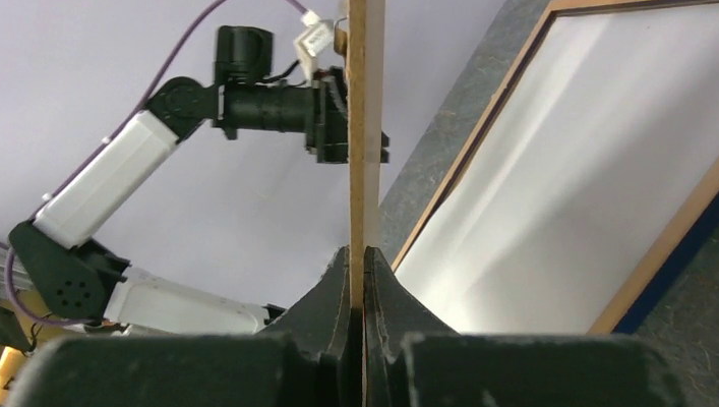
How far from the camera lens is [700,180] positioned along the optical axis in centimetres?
30.5

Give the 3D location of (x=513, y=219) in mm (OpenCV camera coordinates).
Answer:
(166, 17, 471)

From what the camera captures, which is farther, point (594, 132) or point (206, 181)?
point (206, 181)

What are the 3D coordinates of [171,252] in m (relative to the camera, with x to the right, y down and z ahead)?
(-0.376, 0.099, 0.880)

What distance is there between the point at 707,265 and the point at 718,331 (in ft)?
0.142

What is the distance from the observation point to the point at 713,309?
10.51 inches

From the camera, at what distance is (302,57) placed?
0.515 metres

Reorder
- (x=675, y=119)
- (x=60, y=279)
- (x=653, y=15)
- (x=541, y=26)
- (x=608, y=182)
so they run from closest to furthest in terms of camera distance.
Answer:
1. (x=675, y=119)
2. (x=608, y=182)
3. (x=653, y=15)
4. (x=60, y=279)
5. (x=541, y=26)

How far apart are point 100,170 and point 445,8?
23.95 inches

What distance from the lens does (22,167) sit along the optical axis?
0.771 metres

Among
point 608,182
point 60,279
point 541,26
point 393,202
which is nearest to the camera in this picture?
point 608,182

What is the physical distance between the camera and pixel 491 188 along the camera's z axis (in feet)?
1.740

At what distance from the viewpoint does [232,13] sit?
73.1cm

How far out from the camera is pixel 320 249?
931 millimetres

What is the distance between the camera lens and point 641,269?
11.91 inches

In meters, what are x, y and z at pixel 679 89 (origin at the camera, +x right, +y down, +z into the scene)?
(0.260, -0.093, 0.351)

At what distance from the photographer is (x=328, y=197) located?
0.886 m

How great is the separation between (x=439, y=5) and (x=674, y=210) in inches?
23.02

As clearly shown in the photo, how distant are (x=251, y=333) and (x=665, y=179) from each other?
49.5 cm

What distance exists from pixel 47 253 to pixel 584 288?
548mm

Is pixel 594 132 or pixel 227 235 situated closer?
pixel 594 132

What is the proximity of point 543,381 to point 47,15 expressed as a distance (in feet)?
2.900
